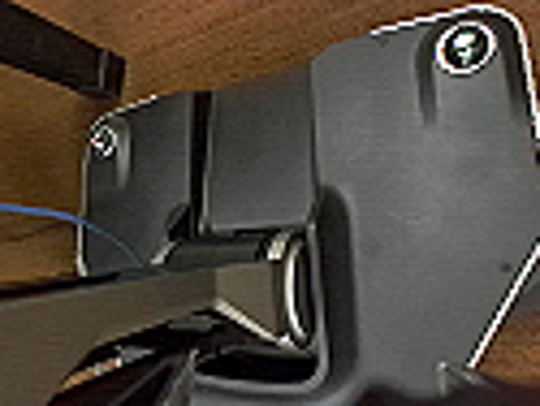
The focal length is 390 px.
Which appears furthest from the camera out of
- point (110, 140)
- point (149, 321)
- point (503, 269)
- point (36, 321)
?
point (110, 140)

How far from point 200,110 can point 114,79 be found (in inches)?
17.97

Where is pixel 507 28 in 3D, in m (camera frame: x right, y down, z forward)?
(0.242, -0.178, 0.396)

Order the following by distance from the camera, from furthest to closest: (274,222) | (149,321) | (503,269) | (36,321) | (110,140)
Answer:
(110,140), (274,222), (503,269), (149,321), (36,321)

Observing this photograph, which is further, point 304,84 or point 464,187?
point 304,84

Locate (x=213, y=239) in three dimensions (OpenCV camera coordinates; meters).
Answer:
(-0.063, 0.041, 0.438)

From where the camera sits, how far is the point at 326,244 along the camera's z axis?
1.440ft

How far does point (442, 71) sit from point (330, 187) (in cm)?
17.3

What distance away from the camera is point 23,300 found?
17.7cm

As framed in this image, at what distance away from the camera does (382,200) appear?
42.7cm

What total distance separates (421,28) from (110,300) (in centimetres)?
42.2

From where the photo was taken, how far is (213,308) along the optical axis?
0.310 m

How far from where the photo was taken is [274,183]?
1.734 ft

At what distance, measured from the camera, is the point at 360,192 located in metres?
0.438

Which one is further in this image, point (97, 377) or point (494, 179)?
point (494, 179)

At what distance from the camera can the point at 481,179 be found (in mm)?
392

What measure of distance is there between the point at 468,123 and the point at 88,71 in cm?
83.1

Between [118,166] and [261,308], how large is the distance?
39.8 centimetres

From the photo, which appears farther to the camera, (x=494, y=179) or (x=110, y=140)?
(x=110, y=140)

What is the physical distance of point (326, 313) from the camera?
421 mm

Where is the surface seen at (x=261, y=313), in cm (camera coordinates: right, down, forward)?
(-0.8, 9.8, 34.8)

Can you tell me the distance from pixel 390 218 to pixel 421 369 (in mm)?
153

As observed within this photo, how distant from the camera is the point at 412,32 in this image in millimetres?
440
